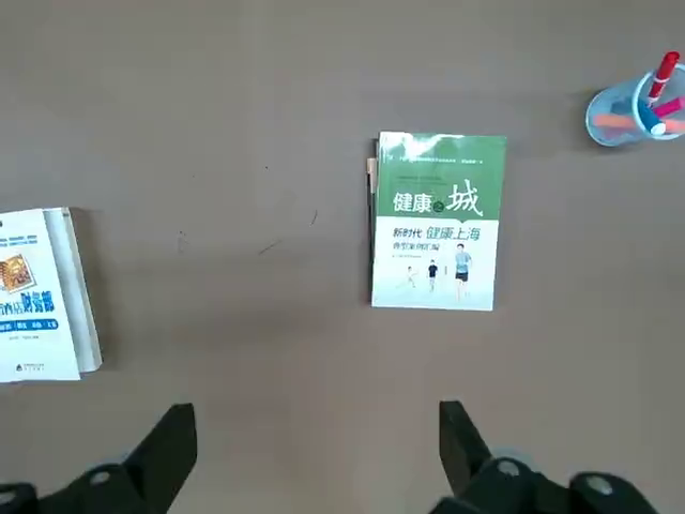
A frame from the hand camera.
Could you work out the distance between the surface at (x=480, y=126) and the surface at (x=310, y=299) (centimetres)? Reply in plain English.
It comes to 35.0 centimeters.
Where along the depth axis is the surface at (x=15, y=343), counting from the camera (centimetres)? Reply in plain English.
57.2 centimeters, roughly.
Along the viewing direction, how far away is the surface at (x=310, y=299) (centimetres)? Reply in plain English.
Maybe 61.8 centimeters.
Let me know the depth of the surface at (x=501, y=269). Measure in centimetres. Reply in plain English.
Close to 62.2 centimeters.
